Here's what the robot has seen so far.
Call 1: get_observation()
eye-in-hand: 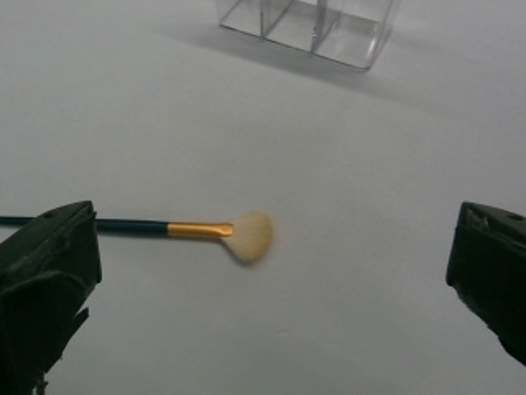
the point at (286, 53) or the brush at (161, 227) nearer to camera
brush at (161, 227)
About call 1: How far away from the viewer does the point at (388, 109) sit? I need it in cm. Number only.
24.1
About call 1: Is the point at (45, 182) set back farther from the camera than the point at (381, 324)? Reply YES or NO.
YES
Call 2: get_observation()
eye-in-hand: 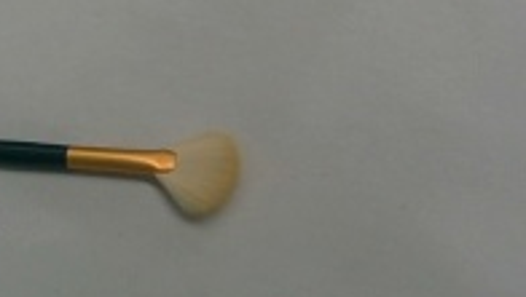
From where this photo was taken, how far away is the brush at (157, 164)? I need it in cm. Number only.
19.0
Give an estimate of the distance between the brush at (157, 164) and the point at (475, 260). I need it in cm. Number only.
10.4
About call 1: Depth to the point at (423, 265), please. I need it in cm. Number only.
18.8
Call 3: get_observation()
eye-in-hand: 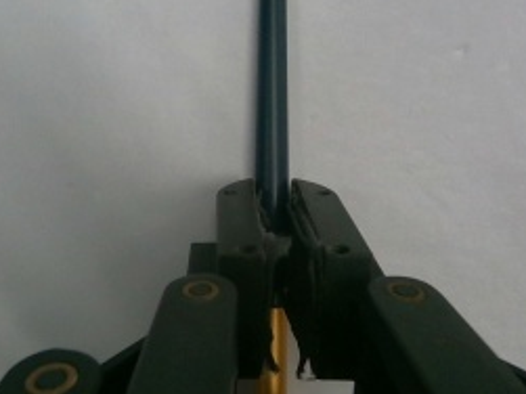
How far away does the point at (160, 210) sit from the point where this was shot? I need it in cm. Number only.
11.0
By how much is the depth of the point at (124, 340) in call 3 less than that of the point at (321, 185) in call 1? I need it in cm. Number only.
10.2
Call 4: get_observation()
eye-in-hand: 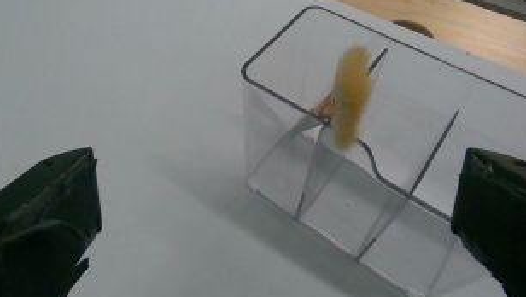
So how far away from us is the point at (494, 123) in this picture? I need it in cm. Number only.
16.9
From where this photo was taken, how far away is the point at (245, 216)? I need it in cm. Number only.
23.2
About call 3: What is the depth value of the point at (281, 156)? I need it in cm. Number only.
10.3
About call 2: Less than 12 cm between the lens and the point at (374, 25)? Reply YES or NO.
NO
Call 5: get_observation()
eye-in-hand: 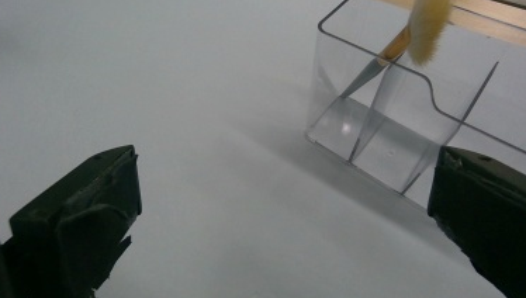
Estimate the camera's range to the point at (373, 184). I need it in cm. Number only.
22.2
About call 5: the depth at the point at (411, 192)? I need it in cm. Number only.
21.2
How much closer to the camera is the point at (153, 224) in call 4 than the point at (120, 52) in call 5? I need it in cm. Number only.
8.4
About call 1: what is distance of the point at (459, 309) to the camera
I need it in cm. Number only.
17.8
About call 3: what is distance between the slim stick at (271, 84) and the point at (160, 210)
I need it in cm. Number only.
4.0
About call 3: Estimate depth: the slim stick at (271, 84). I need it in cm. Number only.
10.9
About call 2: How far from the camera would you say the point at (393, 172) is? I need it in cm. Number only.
19.9
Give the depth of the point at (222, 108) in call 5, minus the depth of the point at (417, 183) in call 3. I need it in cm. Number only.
15.2
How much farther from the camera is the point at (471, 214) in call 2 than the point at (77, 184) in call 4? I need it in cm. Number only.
11.7
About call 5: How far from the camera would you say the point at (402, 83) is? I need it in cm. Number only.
14.9
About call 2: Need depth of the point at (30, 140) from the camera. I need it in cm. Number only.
19.5
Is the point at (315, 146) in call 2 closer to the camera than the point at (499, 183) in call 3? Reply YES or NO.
NO
